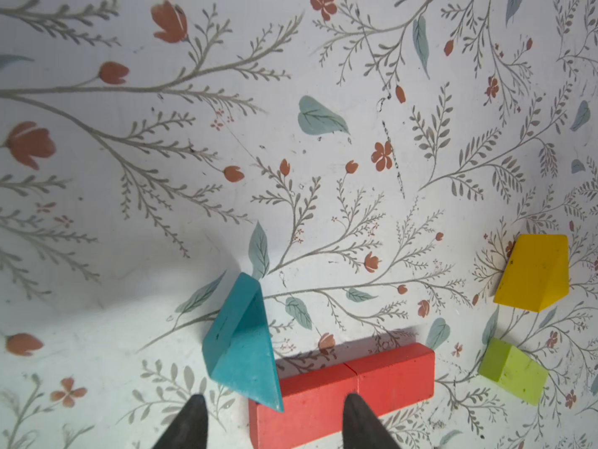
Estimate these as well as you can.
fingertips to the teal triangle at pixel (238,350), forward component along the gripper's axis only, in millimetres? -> 23 millimetres from the fingertips.
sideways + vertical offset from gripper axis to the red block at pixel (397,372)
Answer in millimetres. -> To center the red block at pixel (397,372) on the tool axis, the gripper moves 70 millimetres right and 49 millimetres down.
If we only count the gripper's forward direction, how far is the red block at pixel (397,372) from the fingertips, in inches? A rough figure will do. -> The red block at pixel (397,372) is 2 inches ahead.
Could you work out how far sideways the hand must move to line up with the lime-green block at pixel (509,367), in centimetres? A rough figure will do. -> 17 centimetres right.
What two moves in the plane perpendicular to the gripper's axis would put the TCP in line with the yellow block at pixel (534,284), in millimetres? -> To line the gripper up with the yellow block at pixel (534,284) in its own frame, it should move 178 millimetres right and 20 millimetres down.
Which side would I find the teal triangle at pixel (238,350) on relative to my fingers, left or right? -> For the teal triangle at pixel (238,350), it's left.
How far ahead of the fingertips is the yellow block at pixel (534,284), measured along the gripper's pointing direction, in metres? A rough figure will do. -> 0.10 metres ahead.
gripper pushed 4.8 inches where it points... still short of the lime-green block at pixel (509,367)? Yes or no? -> No
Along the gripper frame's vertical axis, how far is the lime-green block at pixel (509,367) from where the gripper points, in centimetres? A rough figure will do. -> The up/down offset of the lime-green block at pixel (509,367) from the tool axis, in the end effector's frame, is 8 centimetres down.
